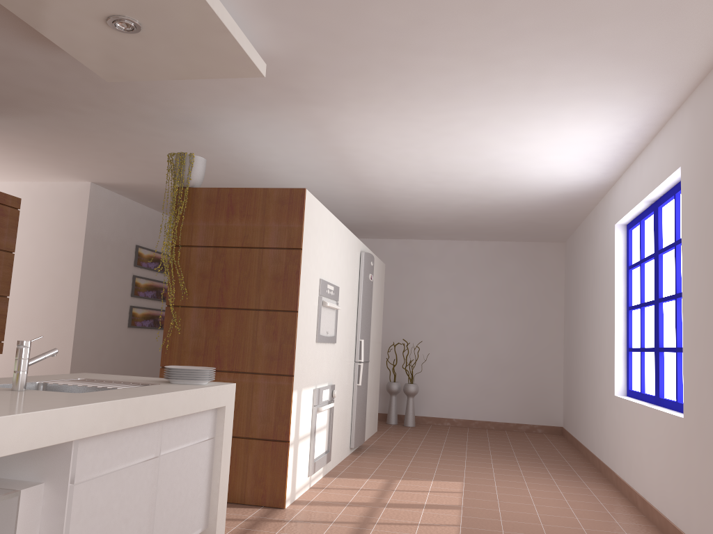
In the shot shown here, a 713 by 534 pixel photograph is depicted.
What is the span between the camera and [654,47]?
2.94m

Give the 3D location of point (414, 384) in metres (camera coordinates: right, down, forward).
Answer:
(0.75, 1.52, 7.94)

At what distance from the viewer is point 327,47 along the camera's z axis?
3119 millimetres

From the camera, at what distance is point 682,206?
3539 millimetres

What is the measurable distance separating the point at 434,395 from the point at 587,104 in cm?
535

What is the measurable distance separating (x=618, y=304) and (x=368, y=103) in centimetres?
284

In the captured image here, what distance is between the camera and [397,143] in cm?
454

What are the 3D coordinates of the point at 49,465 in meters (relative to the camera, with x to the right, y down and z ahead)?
(-0.93, 0.61, 1.88)

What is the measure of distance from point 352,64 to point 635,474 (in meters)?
3.41

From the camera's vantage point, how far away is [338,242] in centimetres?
499

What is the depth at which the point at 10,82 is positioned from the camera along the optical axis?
379cm

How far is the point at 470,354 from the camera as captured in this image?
8256 mm

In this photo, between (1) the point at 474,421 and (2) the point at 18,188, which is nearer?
(2) the point at 18,188

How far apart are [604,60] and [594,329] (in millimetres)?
3489

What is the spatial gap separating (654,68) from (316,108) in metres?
1.94

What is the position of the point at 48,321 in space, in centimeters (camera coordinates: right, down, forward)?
(-306, 54, 613)

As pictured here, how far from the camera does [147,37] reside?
9.25 feet

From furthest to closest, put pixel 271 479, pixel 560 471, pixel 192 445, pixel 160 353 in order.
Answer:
1. pixel 160 353
2. pixel 560 471
3. pixel 271 479
4. pixel 192 445

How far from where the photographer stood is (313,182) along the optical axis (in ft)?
19.0

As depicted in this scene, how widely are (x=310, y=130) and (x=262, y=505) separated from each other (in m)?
2.51

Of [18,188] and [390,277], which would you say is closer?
[18,188]

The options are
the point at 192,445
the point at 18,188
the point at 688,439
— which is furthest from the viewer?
the point at 18,188
